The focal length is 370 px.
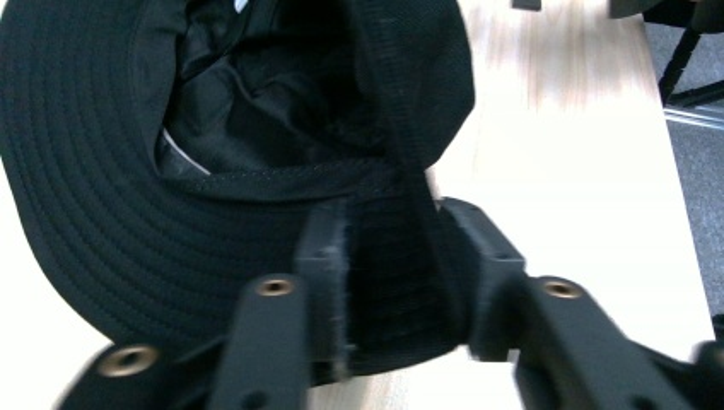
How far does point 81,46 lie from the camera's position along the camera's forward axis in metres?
0.220

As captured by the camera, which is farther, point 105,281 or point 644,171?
point 644,171

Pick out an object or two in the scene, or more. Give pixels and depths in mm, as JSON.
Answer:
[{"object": "hat", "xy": [105, 195], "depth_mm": 177}]

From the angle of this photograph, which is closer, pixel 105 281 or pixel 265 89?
pixel 105 281

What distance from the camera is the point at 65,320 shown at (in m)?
0.151

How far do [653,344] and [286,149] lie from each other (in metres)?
0.185

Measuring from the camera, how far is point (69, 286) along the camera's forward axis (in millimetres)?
158

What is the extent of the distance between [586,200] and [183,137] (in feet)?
0.696

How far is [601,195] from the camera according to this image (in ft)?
0.611

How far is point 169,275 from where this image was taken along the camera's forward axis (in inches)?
6.12

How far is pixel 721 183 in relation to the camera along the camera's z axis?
1.058 meters

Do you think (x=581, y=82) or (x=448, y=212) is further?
(x=581, y=82)

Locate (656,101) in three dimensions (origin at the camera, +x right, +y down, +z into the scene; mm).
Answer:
(177, -62, 221)

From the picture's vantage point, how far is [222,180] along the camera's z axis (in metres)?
0.179

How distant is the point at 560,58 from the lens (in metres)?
0.241

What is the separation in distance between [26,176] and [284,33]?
159 millimetres

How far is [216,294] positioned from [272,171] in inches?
2.51

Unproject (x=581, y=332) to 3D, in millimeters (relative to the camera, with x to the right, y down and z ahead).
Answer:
(34, 19, 56)
